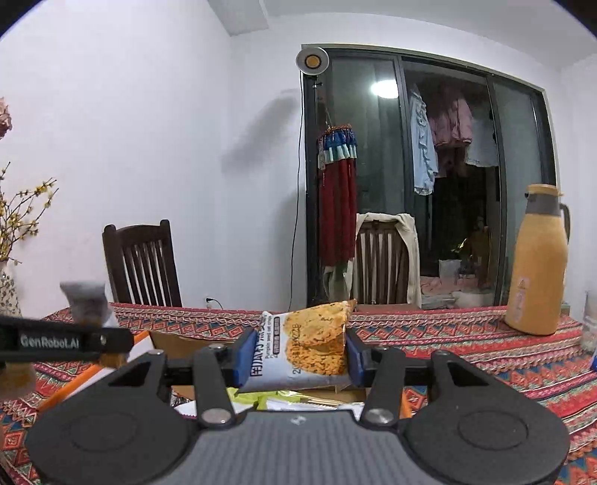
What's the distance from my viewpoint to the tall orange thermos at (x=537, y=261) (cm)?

roughly 40.0 centimeters

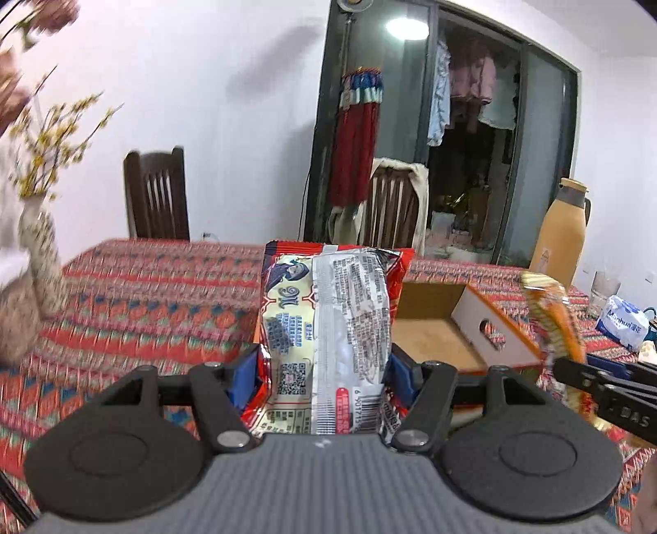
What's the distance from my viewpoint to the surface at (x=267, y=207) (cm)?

roughly 193.7 centimeters

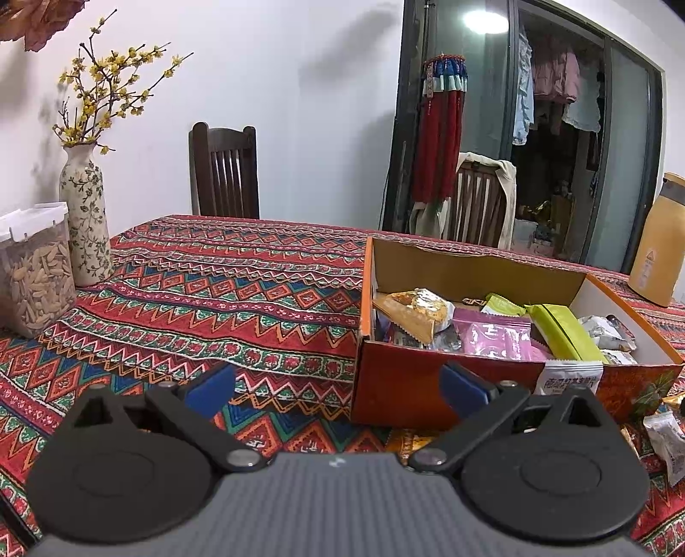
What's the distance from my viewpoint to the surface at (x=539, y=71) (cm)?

roughly 200.0 centimeters

